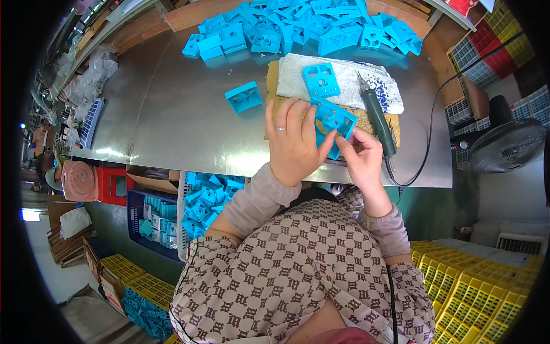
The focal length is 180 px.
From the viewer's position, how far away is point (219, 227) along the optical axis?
33.5 centimetres

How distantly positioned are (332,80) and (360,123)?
0.137 metres

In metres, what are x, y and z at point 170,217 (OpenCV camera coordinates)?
(-0.865, 0.363, 1.030)

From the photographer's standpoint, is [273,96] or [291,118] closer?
[291,118]

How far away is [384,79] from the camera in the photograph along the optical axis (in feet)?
1.418

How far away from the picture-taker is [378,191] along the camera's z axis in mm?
283

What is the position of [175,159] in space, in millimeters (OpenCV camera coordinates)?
(-350, -24, 457)

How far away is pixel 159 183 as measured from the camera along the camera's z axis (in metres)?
0.998

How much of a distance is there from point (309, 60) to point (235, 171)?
1.233 ft

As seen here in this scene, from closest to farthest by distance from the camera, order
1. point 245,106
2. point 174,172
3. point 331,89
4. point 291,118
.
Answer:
point 291,118 < point 331,89 < point 245,106 < point 174,172

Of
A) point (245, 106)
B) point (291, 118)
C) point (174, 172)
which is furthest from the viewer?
point (174, 172)

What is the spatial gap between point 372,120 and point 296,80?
0.228m

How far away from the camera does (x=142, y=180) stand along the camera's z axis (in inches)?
41.57

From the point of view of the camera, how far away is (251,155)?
1.501 ft

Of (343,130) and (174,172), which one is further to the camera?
(174,172)

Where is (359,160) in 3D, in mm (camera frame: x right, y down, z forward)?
(109, -10, 261)

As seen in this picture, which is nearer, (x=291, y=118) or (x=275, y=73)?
(x=291, y=118)

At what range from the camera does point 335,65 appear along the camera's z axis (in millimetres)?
438

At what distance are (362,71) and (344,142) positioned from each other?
0.324 metres

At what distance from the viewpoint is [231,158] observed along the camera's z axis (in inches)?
17.93

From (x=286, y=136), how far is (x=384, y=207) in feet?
0.725

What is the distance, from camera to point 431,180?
431mm

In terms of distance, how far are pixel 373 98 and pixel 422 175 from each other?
0.280 metres
